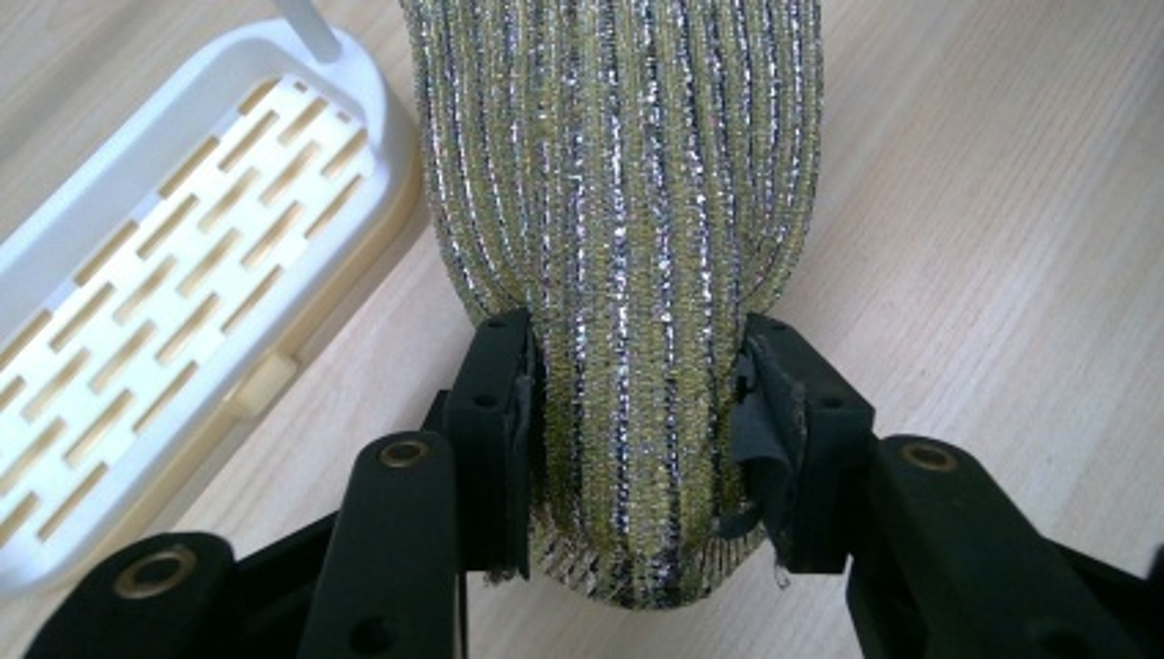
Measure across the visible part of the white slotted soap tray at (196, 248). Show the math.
Actual size: about 7.6 cm
Opposite edges: (54, 194), (264, 404)
Apparent size = sqrt((264 - 54)^2 + (404 - 194)^2) = 297 px
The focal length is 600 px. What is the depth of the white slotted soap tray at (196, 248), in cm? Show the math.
Depth = focal length * actual size / apparent size = 600 * 7.6 / 297 = 15.4 cm
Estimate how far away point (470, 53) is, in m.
0.094
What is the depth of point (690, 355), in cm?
8.5
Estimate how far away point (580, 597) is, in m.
0.140
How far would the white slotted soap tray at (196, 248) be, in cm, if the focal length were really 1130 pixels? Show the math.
Depth = focal length * actual size / apparent size = 1130 * 7.6 / 297 = 28.9 cm
